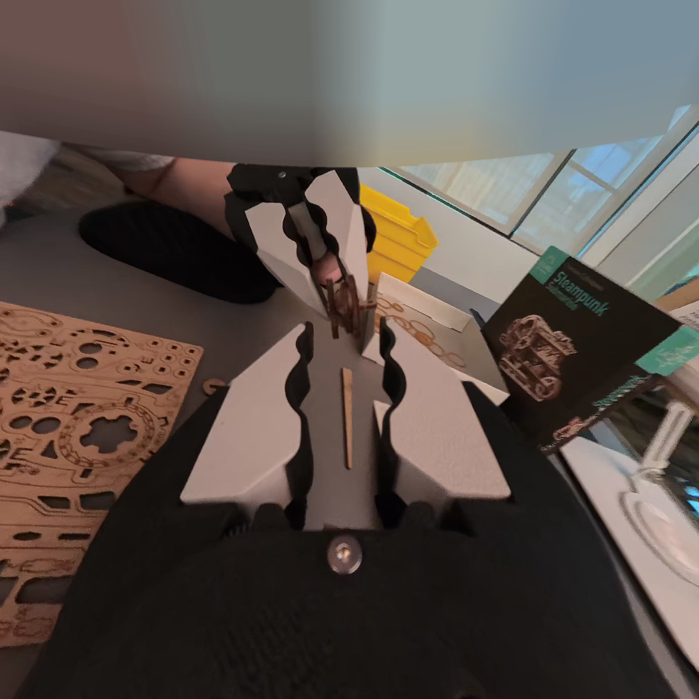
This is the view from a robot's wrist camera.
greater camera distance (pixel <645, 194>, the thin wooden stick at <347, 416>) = pixel <645, 194>
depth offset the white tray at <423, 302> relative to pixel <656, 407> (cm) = -274.0
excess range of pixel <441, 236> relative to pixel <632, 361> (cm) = 249.8
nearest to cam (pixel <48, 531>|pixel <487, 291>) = pixel <48, 531>
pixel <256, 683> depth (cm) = 3.8
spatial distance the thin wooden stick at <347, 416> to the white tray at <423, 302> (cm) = 29.0
